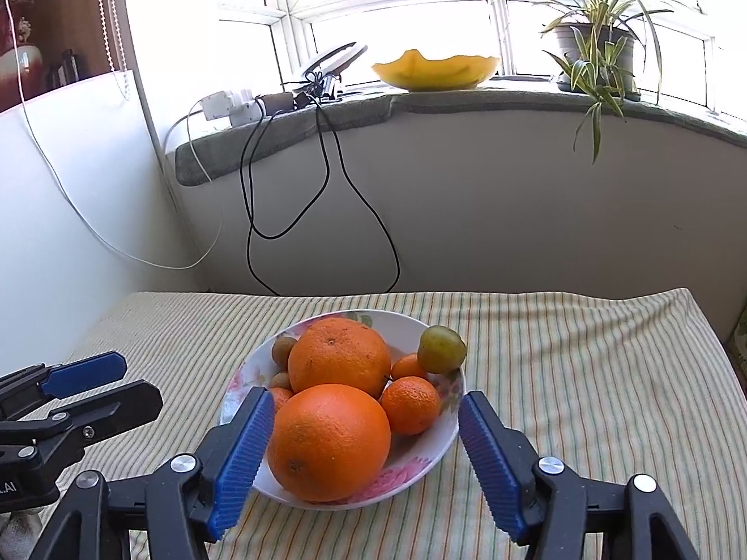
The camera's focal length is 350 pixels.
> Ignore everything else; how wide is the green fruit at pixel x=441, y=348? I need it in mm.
32
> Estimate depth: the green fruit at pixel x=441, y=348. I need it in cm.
22.4
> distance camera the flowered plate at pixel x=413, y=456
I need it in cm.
19.7
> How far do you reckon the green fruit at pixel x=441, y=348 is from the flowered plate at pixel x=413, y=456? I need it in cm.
7.2
